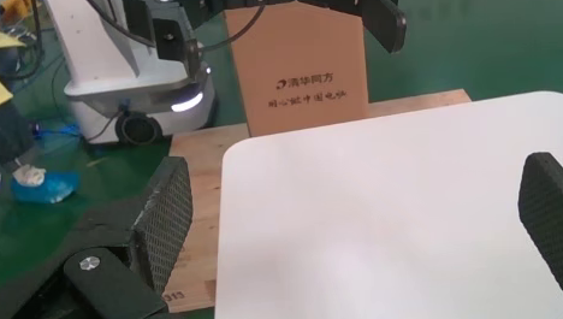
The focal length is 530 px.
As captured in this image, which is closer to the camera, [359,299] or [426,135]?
[359,299]

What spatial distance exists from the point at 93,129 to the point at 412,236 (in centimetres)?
213.9

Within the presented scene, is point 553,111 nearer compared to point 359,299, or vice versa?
point 359,299

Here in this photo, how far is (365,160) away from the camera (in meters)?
0.75

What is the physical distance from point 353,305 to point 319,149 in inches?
11.20

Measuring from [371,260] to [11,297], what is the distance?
538 mm

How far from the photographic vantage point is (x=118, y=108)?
240.9 cm

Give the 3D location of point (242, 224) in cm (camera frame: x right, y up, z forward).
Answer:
(-4.8, -8.2, 68.1)

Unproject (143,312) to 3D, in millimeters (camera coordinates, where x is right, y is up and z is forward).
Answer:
(-22, -25, 88)

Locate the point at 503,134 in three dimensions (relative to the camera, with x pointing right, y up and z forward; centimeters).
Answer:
(33.9, 3.8, 77.3)

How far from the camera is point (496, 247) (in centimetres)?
59.8

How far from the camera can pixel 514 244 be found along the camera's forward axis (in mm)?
599

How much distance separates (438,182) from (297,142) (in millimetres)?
223

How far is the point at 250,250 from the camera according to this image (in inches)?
25.22

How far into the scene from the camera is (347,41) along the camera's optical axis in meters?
1.49

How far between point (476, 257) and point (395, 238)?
9.7 centimetres

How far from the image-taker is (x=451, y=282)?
56.6cm

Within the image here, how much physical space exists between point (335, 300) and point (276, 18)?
3.358ft

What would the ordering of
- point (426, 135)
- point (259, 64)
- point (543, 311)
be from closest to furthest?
point (543, 311) < point (426, 135) < point (259, 64)

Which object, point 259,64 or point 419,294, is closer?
point 419,294

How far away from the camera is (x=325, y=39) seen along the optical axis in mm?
1479

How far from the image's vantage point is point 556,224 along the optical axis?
124mm

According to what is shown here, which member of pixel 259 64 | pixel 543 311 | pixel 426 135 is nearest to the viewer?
pixel 543 311
